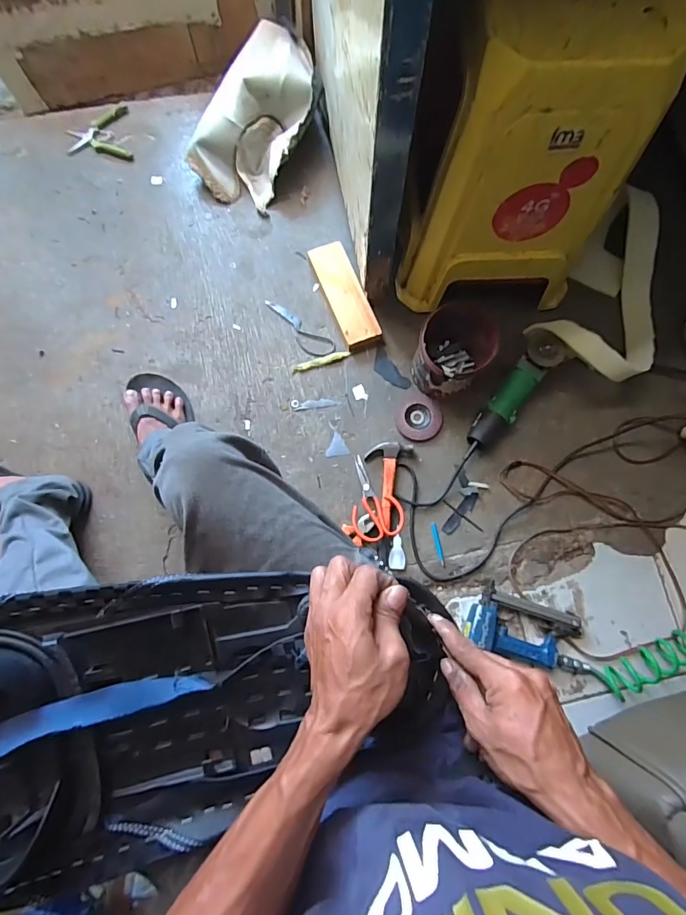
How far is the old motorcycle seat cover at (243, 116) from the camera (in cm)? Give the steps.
Edge pixels: (294, 34), (217, 200)
Actual size parallel to the image plane ≈ 41.0 cm
Apparent size = √((294 - 217)² + (200 - 34)²) = 183 px
Focal length ≈ 450 px
Depth = focal length × actual size / apparent size = 450 × 41.0 / 183 = 100.8 cm
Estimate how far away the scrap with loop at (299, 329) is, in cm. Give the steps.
Edge pixels: (265, 302), (335, 350)
Actual size parallel to the image plane ≈ 18.5 cm
Apparent size = √((335 - 265)² + (350 - 302)²) = 85 px
Depth = focal length × actual size / apparent size = 450 × 18.5 / 85 = 97.9 cm
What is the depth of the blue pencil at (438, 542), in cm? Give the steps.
Edge pixels: (433, 522), (442, 567)
Actual size parallel to the image plane ≈ 9.0 cm
Apparent size = √((442 - 433)² + (567 - 522)²) = 46 px
Depth = focal length × actual size / apparent size = 450 × 9.0 / 46 = 88.0 cm
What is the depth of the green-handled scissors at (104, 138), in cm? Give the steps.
Edge pixels: (68, 154), (133, 154)
Actual size parallel to the image plane ≈ 15.4 cm
Apparent size = 133 - 68 = 65 px
Depth = focal length × actual size / apparent size = 450 × 15.4 / 65 = 106.6 cm
